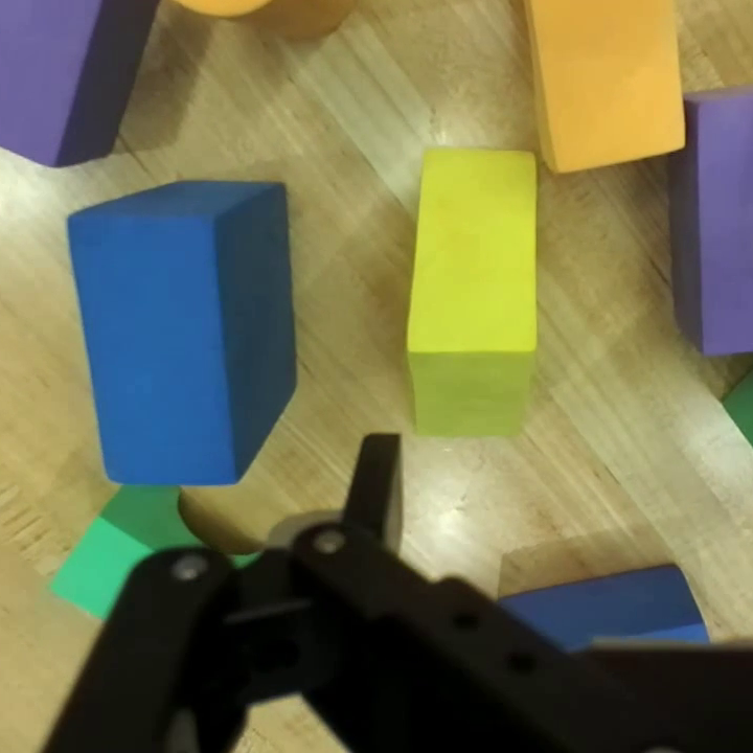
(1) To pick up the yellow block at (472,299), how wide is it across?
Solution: Around 1.4 inches.
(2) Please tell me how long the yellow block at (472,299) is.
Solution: Around 3.9 inches.
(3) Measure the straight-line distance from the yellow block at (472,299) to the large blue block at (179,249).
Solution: Around 3.3 inches.
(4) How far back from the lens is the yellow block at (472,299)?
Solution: Around 9.0 inches.
